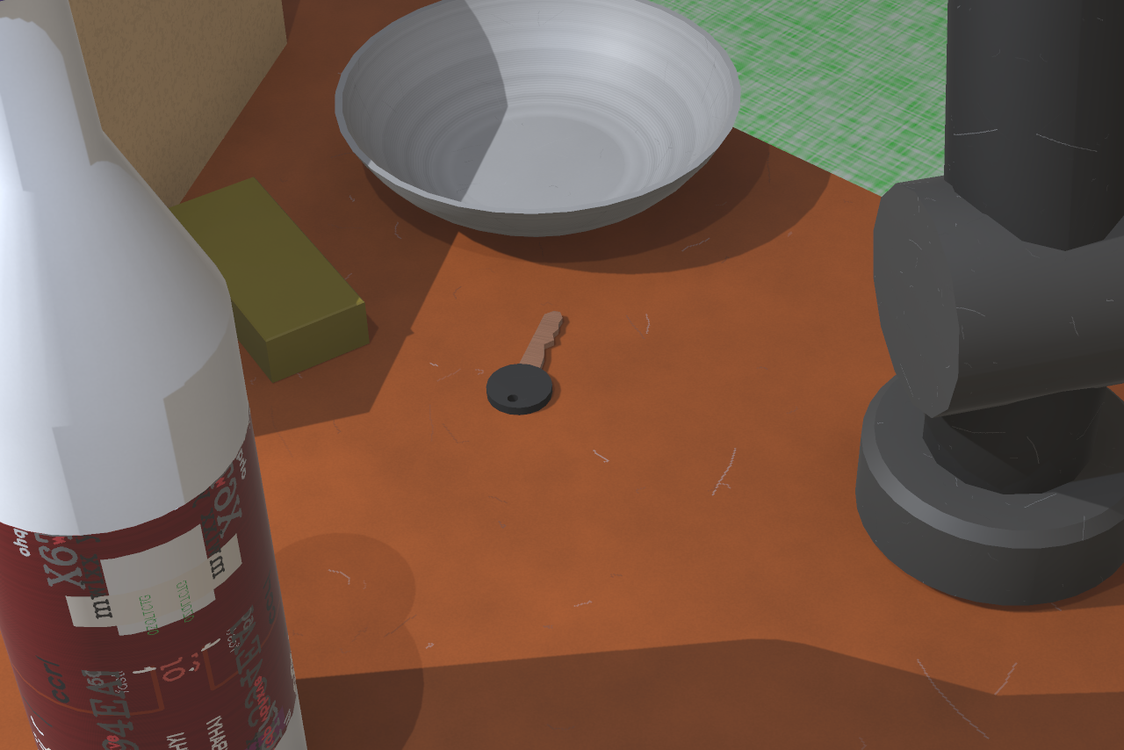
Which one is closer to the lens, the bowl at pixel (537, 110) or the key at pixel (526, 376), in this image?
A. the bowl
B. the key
B. the key
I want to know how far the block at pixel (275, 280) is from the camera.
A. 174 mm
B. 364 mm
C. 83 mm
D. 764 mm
D. 764 mm
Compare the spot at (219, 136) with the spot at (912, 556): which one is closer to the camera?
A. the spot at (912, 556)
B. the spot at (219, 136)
A. the spot at (912, 556)
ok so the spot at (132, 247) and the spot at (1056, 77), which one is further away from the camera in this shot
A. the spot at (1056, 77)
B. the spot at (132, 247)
A. the spot at (1056, 77)
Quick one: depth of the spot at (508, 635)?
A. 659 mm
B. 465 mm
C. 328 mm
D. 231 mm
A. 659 mm
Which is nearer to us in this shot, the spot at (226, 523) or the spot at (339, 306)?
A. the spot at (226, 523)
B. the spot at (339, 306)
A. the spot at (226, 523)
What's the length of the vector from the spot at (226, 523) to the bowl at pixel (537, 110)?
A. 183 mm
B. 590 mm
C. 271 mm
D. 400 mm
D. 400 mm
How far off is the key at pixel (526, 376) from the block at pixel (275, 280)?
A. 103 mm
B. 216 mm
A. 103 mm
